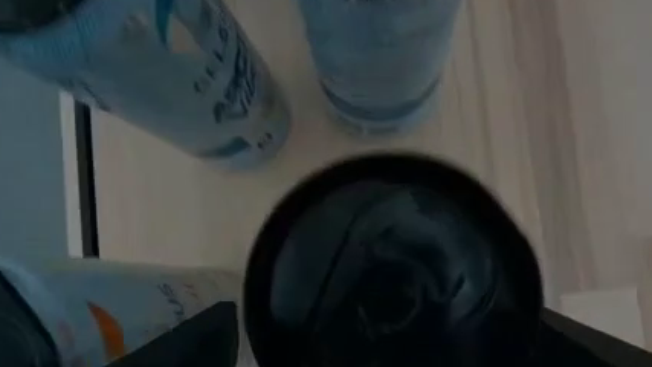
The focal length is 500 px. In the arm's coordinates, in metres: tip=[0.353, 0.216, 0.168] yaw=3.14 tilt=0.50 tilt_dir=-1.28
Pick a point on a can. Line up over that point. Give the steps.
Can: pixel (124, 32)
Going straight down, the gripper lands at: (392, 331)
Gap right in the image ≈ -0.061 m
Gap up in the image ≈ 0.070 m
Image right, in the arm's axes = (cos(yaw), sin(yaw)) = (cos(3.14), sin(3.14)) = (-1.000, 0.002)
Image up, in the arm's axes = (-sin(yaw), cos(yaw)) = (-0.002, -1.000)
Move = gap right · image right + gap up · image up = -0.061 · (-1.000, 0.002) + 0.070 · (-0.002, -1.000) = (0.061, -0.070) m
Goal = tip + move = (0.353, 0.216) + (0.061, -0.070) = (0.414, 0.146) m
Length of the move = √(0.061² + (-0.070)²) = 0.093 m
Lined up to begin with (within 0.02 m)? 0.093 ≥ 0.02, so no
